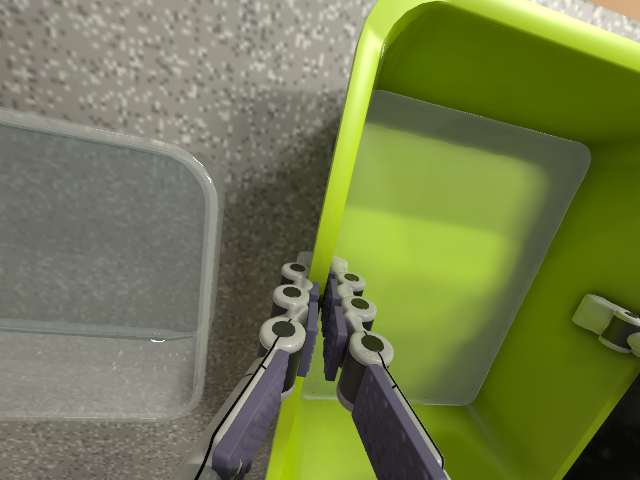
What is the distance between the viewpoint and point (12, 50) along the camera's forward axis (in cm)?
14.9

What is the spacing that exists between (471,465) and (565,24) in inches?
12.23

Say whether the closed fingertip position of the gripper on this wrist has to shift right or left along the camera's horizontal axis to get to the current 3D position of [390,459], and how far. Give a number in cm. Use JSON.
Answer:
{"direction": "right", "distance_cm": 1.8}

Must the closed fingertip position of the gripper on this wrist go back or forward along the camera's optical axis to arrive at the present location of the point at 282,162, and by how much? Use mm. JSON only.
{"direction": "forward", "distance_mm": 41}

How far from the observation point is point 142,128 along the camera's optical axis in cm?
17.0

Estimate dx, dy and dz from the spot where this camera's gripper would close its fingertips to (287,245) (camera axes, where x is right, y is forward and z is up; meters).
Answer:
(-0.025, 0.062, 0.020)

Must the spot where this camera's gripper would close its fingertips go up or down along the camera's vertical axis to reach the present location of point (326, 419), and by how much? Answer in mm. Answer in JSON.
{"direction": "down", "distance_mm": 137}

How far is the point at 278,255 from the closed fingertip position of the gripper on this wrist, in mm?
73

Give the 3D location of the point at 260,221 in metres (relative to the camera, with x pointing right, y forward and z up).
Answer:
(-0.044, 0.200, 0.014)

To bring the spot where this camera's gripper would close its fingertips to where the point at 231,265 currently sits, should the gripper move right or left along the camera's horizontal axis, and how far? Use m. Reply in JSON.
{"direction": "left", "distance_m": 0.069}

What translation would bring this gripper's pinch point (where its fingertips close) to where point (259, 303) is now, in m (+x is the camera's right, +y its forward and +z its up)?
(-0.050, 0.076, -0.029)

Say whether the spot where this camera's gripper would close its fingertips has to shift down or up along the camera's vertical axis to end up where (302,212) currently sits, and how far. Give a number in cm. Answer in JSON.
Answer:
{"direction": "up", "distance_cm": 4.5}

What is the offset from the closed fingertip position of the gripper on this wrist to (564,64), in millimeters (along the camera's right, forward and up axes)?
(106, -32, 100)

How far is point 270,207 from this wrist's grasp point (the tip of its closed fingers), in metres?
0.08

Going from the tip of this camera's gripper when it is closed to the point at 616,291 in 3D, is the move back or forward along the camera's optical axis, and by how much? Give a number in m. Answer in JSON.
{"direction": "forward", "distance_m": 0.043}

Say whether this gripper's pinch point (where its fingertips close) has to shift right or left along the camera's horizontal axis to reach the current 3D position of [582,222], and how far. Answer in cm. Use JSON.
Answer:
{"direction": "right", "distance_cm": 20.8}

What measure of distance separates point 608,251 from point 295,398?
0.24 metres

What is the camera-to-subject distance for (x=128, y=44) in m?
0.15

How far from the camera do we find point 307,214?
20.4cm

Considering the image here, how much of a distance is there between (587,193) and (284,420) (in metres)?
0.28
